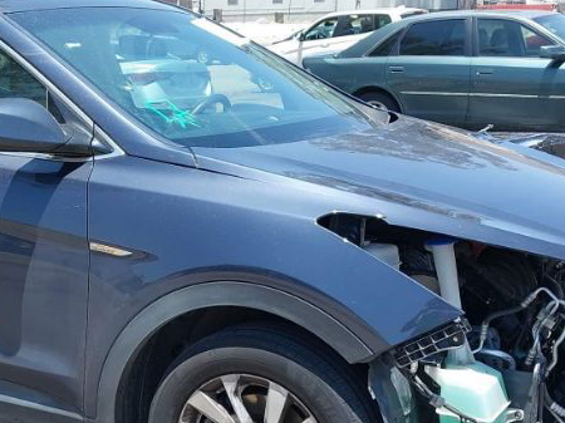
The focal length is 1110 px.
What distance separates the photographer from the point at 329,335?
3.28m

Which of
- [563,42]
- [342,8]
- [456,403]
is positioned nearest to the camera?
[456,403]

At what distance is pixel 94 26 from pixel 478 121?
936 cm

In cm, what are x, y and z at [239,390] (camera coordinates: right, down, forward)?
(-13, 56, 344)

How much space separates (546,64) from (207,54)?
8890 mm

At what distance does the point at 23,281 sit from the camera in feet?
12.2

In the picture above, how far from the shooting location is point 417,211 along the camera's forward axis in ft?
11.4

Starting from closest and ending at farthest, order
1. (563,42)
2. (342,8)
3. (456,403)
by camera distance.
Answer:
(456,403), (563,42), (342,8)

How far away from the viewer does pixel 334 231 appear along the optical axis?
134 inches

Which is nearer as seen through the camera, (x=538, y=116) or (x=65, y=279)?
(x=65, y=279)

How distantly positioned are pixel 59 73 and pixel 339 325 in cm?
135

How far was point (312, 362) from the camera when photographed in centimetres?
333

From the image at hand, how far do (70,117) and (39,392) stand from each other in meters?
0.96

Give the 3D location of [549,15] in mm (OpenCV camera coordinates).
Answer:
(3078, -2267, 13759)

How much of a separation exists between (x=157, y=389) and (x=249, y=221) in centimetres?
67

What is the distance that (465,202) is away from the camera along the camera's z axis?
11.8 ft

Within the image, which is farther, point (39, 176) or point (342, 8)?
point (342, 8)

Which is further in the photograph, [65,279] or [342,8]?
[342,8]

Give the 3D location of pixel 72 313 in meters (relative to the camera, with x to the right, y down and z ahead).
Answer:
(-0.70, 0.34, 3.65)

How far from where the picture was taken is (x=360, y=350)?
3249 millimetres

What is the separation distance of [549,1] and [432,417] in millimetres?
42356

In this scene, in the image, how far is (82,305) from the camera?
3622 mm

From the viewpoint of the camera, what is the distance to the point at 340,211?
134 inches
